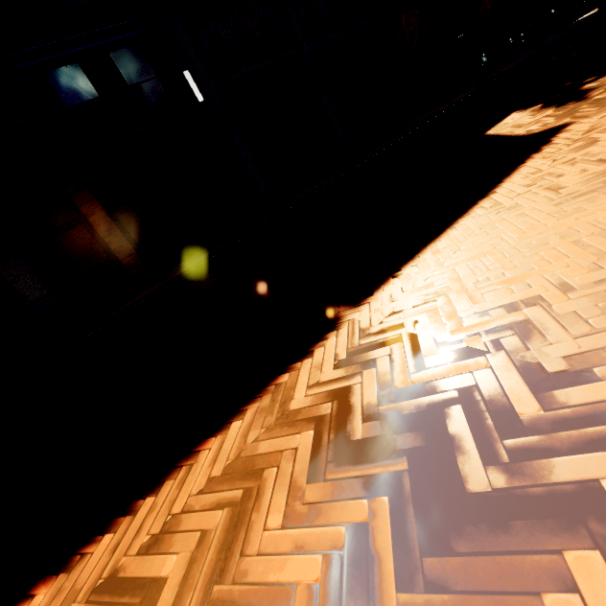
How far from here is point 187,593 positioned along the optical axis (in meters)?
1.16

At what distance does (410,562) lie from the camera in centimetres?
93

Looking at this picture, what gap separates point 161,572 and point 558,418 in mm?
1656

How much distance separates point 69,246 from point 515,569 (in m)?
11.0

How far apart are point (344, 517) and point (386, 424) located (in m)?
0.41

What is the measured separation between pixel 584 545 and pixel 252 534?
1070 mm

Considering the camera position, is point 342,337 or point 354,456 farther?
point 342,337

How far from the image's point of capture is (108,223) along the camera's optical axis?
888 cm

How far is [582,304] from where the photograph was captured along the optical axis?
1417 mm

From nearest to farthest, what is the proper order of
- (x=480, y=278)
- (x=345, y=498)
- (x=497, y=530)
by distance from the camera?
(x=497, y=530) < (x=345, y=498) < (x=480, y=278)

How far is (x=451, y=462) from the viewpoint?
1110 millimetres

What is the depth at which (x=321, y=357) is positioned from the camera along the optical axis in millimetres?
2053

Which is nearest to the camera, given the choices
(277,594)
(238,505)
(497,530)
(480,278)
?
(497,530)

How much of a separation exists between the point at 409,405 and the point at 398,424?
0.11 meters

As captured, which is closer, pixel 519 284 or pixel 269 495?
pixel 269 495

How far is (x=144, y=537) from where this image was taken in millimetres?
1481

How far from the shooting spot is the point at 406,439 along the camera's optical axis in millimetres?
1268

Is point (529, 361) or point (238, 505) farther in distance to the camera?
point (238, 505)

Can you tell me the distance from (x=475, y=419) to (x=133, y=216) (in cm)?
1060

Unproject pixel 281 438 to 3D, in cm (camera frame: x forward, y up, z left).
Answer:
(160, -71, 11)

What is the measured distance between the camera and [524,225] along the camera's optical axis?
2.23 metres

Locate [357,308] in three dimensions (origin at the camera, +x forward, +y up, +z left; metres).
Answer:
(2.38, -0.04, -0.42)

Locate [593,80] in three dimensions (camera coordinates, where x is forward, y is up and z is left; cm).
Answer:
(507, 367, -478)
